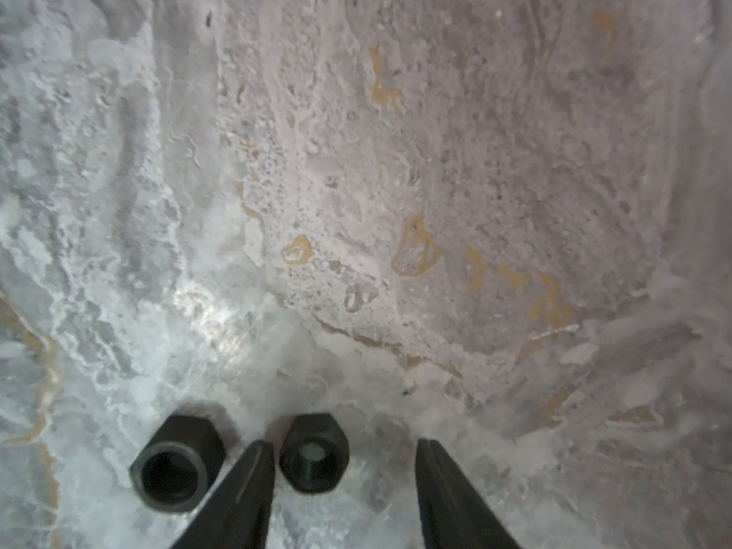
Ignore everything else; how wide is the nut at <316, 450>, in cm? 1.9cm.
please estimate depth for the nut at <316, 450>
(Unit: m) 0.093m.
